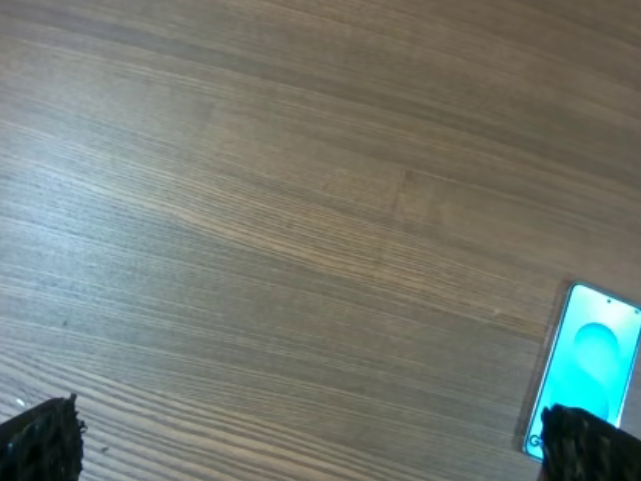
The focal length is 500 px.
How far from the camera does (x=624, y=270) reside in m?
0.43

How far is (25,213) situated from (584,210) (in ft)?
1.48

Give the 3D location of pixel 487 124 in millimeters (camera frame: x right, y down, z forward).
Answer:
(145, -100, 433)

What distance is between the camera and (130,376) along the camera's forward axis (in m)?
0.36

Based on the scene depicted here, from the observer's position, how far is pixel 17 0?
39.7 centimetres

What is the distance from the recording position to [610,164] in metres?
0.44

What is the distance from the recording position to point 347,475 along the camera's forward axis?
1.204ft

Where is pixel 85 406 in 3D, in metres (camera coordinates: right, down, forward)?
(-0.167, 0.118, 0.352)

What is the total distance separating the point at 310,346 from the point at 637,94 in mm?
377

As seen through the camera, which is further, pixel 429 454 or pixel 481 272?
pixel 481 272

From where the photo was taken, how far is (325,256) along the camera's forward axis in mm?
393

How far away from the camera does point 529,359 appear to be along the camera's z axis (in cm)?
40.1

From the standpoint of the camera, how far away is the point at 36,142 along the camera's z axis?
37.9cm

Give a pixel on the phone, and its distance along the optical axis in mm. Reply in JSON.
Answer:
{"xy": [587, 366], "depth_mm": 400}

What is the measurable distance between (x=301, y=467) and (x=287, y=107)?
281 mm

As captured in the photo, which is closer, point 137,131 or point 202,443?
point 202,443

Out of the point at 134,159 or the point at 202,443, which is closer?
the point at 202,443

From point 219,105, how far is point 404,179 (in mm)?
161
